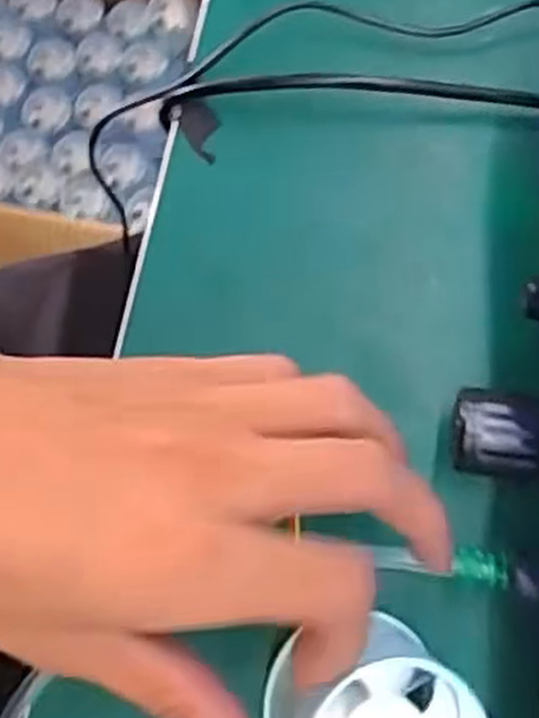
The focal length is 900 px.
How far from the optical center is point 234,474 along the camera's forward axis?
0.227 meters

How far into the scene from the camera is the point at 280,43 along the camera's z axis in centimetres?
34.5

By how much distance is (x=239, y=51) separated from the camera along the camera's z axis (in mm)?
341

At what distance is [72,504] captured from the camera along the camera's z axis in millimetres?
214

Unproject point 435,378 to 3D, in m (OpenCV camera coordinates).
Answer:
(0.059, 0.006, 0.324)

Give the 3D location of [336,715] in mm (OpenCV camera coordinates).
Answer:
(19, 94, 263)

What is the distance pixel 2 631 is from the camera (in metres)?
0.227

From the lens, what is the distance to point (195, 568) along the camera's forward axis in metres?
0.212

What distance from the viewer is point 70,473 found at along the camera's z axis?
218 millimetres

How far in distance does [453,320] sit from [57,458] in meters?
0.163

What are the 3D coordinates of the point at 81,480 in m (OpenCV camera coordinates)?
(-0.043, 0.026, 0.217)

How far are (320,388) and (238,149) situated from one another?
0.445ft

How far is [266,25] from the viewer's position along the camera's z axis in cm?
33.7

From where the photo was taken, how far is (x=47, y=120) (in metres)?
0.968
